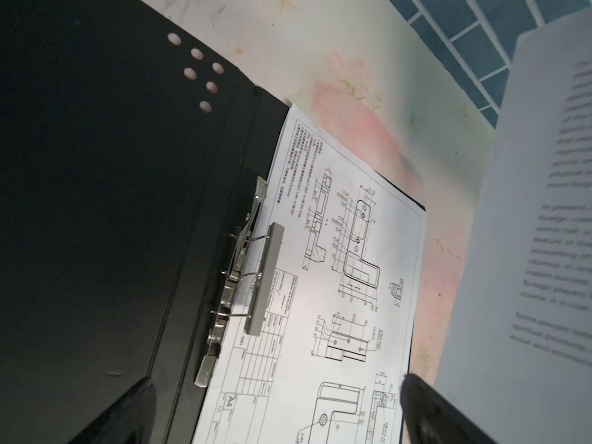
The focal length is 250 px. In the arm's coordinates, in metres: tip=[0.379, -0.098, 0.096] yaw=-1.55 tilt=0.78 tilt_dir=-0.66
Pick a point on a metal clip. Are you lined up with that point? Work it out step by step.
Metal clip: at (262, 276)
Spot straight below the gripper: (208, 336)
Offset right in the image ≈ 0.028 m
Offset up in the image ≈ 0.035 m
Image right, in the arm's axes = (cos(yaw), sin(yaw)) = (cos(-1.55), sin(-1.55)) = (0.021, -1.000)
Image up, in the arm's axes = (-sin(yaw), cos(yaw)) = (1.000, 0.021)
Move = offset right × image right + offset up × image up = 0.028 × (0.021, -1.000) + 0.035 × (1.000, 0.021) = (0.036, -0.027) m
New position = tip + move = (0.379, -0.098) + (0.036, -0.027) = (0.415, -0.125) m
Distance to move = √(0.036² + (-0.027)²) = 0.045 m
Lined up (within 0.02 m)? 0.045 ≥ 0.02, so no
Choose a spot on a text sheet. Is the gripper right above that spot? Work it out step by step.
Text sheet: at (554, 231)
Spot straight below the gripper: (208, 336)
Offset right in the image ≈ 0.178 m
Offset up in the image ≈ 0.061 m
Image right, in the arm's axes = (cos(yaw), sin(yaw)) = (cos(-1.55), sin(-1.55)) = (0.021, -1.000)
Image up, in the arm's axes = (-sin(yaw), cos(yaw)) = (1.000, 0.021)
Move = offset right × image right + offset up × image up = 0.178 × (0.021, -1.000) + 0.061 × (1.000, 0.021) = (0.065, -0.177) m
New position = tip + move = (0.379, -0.098) + (0.065, -0.177) = (0.444, -0.275) m
Distance to move = √(0.065² + (-0.177)²) = 0.189 m
Lined up (within 0.02 m)? 0.189 ≥ 0.02, so no
